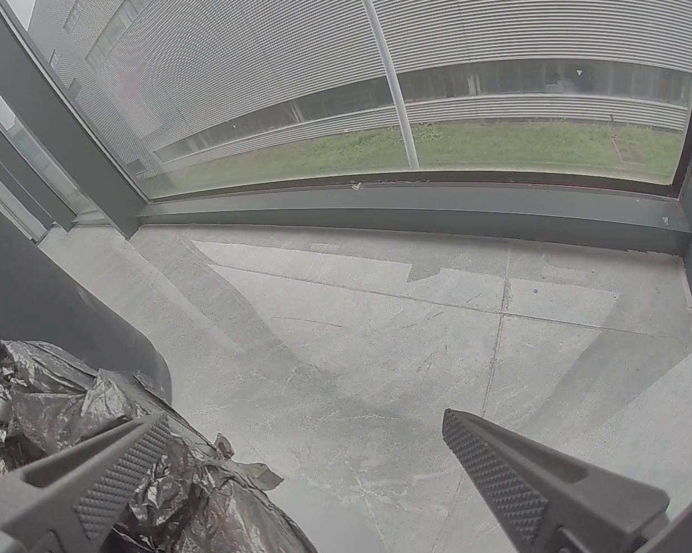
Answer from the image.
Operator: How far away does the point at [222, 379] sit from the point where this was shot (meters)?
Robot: 0.398 meters
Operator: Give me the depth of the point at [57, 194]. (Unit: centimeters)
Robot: 152.7 centimeters
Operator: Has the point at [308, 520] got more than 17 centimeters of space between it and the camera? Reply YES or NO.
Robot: YES
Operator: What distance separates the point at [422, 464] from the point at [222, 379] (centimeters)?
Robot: 29.6 centimeters
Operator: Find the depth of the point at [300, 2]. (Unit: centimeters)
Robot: 31.6 centimeters
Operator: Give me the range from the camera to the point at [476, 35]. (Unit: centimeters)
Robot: 29.8 centimeters
